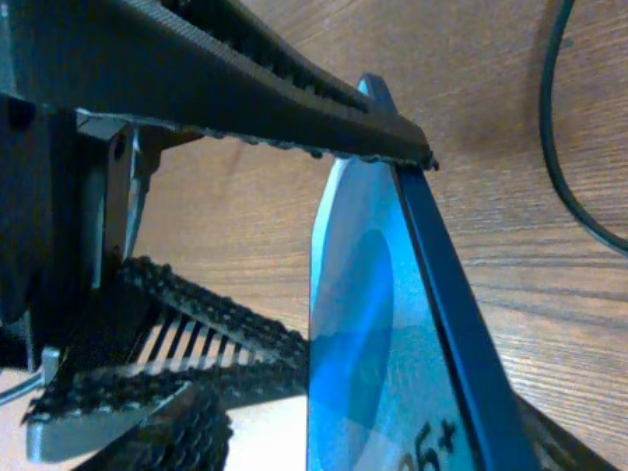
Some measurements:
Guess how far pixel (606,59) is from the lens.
Around 0.153 m.
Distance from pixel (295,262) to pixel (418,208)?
Somewhere around 0.224 m.
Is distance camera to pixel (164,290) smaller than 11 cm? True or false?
false
